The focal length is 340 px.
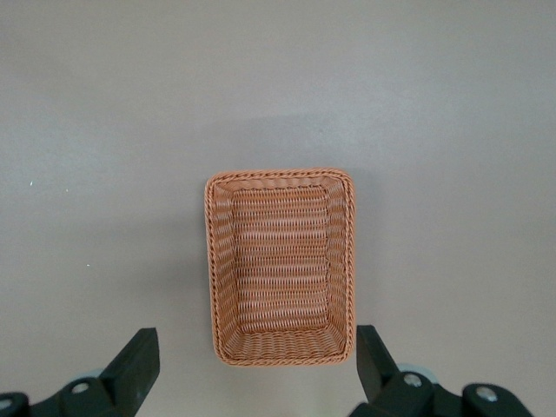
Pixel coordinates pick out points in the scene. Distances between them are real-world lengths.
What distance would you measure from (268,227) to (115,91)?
35.9 centimetres

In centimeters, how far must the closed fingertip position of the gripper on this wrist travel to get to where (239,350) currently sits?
47.8

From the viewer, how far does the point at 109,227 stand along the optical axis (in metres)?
0.62

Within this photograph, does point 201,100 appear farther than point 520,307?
No

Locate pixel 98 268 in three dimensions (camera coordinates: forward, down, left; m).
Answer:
(0.629, 0.111, 0.342)

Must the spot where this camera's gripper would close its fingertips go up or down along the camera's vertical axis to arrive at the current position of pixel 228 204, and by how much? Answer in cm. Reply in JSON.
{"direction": "up", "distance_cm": 6.9}

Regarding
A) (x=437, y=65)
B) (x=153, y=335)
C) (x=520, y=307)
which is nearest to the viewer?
(x=153, y=335)

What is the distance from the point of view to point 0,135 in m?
0.60

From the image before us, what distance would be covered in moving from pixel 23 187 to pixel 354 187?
1.972 feet

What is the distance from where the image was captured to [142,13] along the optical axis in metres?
0.57

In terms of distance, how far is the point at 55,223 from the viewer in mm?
619

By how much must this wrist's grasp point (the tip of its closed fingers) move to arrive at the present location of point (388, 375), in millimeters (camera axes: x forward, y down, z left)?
(-51, -4, -48)

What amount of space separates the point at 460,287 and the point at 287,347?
33.8cm

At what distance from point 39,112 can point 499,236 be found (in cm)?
85.8

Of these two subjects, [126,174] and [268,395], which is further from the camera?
[268,395]

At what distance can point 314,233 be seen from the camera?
608 mm

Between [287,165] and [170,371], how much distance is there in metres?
0.46

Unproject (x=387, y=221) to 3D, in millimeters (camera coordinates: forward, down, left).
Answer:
(606, 22, -193)

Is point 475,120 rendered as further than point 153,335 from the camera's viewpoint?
Yes

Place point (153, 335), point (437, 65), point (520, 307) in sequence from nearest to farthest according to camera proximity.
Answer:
point (153, 335), point (437, 65), point (520, 307)

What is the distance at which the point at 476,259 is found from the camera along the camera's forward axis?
0.61m

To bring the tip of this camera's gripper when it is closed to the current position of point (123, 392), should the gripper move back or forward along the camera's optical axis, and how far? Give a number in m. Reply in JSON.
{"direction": "back", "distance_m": 0.048}

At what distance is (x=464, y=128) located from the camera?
58.0 centimetres

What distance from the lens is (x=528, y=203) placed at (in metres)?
0.59

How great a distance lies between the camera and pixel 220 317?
0.58 m

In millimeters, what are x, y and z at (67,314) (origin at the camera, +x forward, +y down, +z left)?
(644, 202, 412)

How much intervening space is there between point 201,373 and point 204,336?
0.254ft
